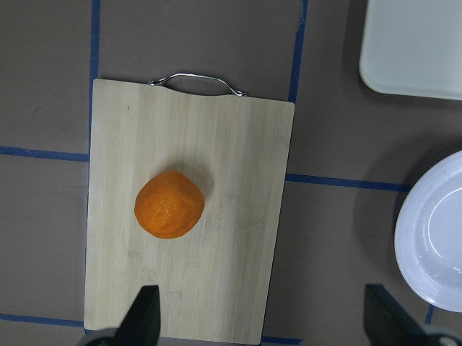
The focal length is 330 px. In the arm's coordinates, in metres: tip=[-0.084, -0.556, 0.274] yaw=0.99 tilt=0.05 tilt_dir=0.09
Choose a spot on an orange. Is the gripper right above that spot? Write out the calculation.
Orange: pixel (169, 203)
Spot straight below the gripper: (237, 187)
Offset right in the picture ≈ -0.076 m
Offset up in the picture ≈ -0.002 m
Picture right, in the arm's axes = (cos(yaw), sin(yaw)) = (cos(0.99), sin(0.99)) = (0.549, 0.836)
Picture up, in the arm's axes = (-sin(yaw), cos(yaw)) = (-0.836, 0.549)
Move = offset right · picture right + offset up · picture up = -0.076 · (0.549, 0.836) + (-0.002) · (-0.836, 0.549) = (-0.040, -0.065) m
Target = tip + move = (-0.084, -0.556) + (-0.040, -0.065) = (-0.124, -0.621) m
Length of the move = √((-0.040)² + (-0.065)²) = 0.076 m
Lined up (within 0.02 m)? 0.076 ≥ 0.02, so no
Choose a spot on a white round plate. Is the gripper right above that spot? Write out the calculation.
White round plate: pixel (429, 225)
Spot straight below the gripper: (237, 187)
Offset right in the picture ≈ 0.251 m
Offset up in the picture ≈ -0.056 m
Picture right, in the arm's axes = (cos(yaw), sin(yaw)) = (cos(0.99), sin(0.99)) = (0.549, 0.836)
Picture up, in the arm's axes = (-sin(yaw), cos(yaw)) = (-0.836, 0.549)
Move = offset right · picture right + offset up · picture up = 0.251 · (0.549, 0.836) + (-0.056) · (-0.836, 0.549) = (0.185, 0.179) m
Target = tip + move = (-0.084, -0.556) + (0.185, 0.179) = (0.101, -0.377) m
Length of the move = √(0.185² + 0.179²) = 0.257 m
Lined up (within 0.02 m)? 0.257 ≥ 0.02, so no
